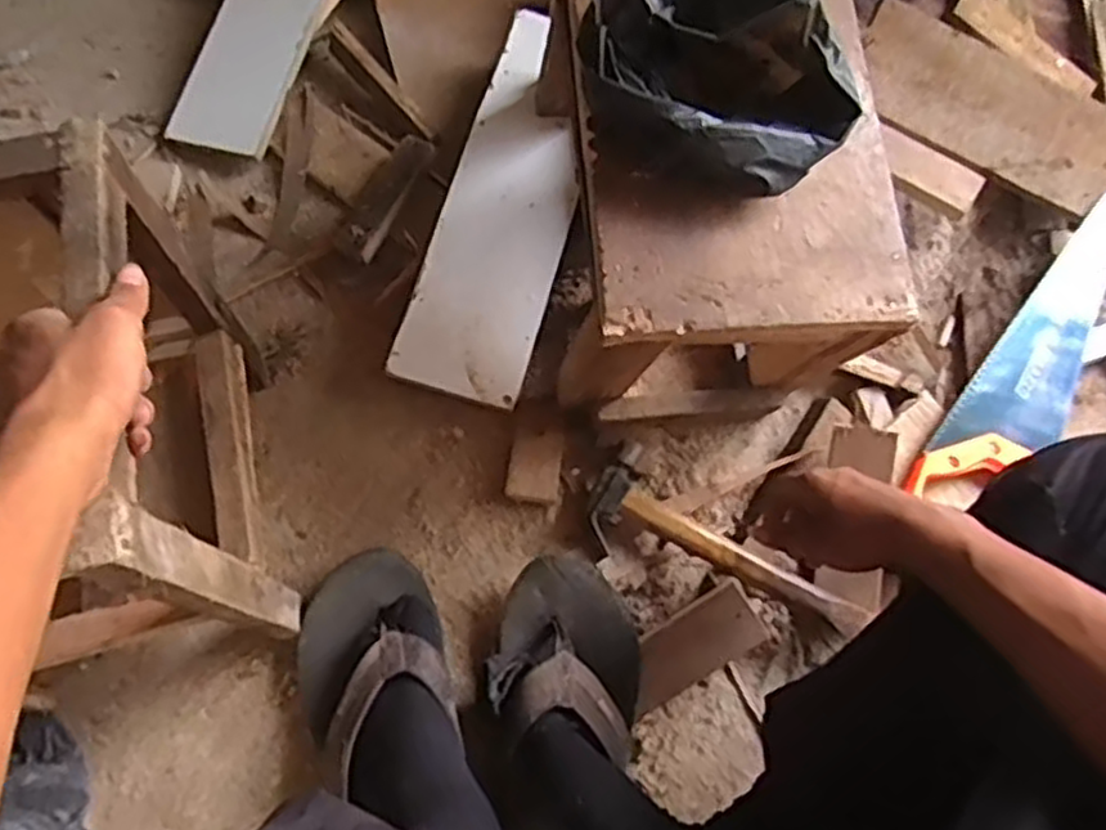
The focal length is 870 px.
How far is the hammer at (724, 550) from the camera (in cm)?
72.3
